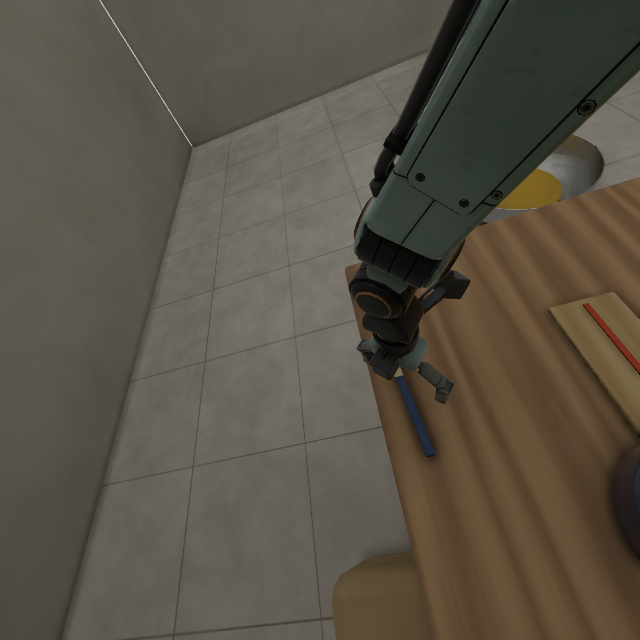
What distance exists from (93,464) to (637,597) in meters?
1.706

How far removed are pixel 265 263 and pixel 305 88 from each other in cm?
220.0

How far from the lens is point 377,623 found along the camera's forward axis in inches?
21.92

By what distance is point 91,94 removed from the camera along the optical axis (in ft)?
6.363

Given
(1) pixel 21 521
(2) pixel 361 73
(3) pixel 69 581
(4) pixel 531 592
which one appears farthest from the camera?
(2) pixel 361 73

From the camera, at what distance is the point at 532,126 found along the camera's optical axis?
9.4 cm

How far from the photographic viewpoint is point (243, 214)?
2207 mm

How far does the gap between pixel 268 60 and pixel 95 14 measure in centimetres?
129.6

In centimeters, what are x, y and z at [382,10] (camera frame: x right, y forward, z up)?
(53.1, 253.9, 262.9)

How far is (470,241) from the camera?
57.0cm

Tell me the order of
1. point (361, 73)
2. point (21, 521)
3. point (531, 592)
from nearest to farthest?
point (531, 592), point (21, 521), point (361, 73)

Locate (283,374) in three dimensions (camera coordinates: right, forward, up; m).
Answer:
(-0.167, 1.371, -0.250)

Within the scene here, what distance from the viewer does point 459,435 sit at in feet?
1.316

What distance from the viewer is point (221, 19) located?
2.464 metres

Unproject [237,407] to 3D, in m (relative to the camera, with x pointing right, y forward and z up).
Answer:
(-0.372, 1.348, -0.395)

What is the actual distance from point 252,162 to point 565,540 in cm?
294.0

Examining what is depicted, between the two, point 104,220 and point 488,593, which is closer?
point 488,593

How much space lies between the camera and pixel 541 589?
0.306m

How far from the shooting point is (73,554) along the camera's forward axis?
3.795 feet

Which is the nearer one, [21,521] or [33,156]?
[21,521]

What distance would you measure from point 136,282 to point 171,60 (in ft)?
7.174

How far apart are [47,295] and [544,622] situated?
1.810 m

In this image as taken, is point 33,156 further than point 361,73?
No
